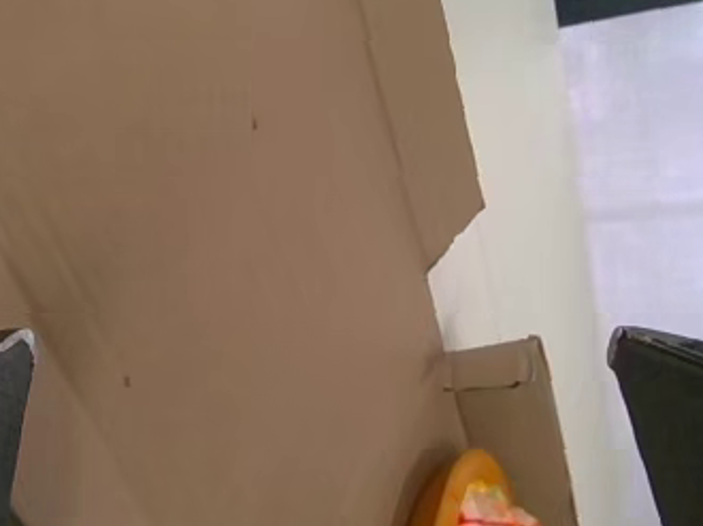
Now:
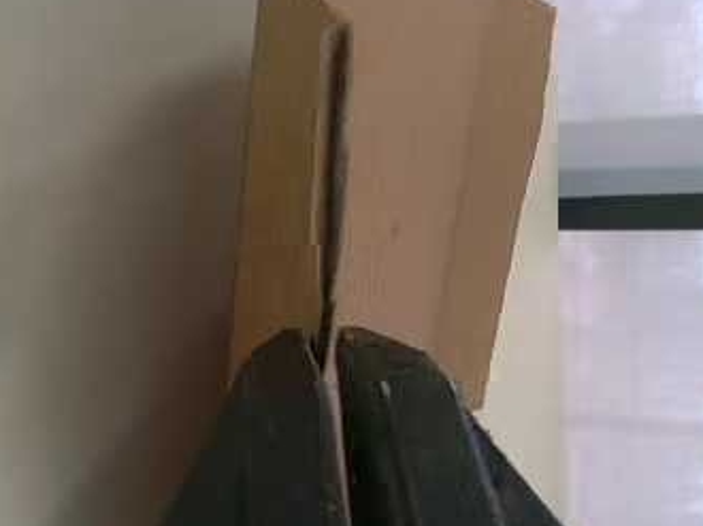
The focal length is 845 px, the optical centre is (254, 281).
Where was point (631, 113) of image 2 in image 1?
out of view
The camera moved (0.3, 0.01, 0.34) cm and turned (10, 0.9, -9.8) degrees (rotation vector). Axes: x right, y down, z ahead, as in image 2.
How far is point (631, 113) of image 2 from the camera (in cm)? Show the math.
In image 1: out of view, so can't triangulate
Depth by eye ≈ 85.8 cm
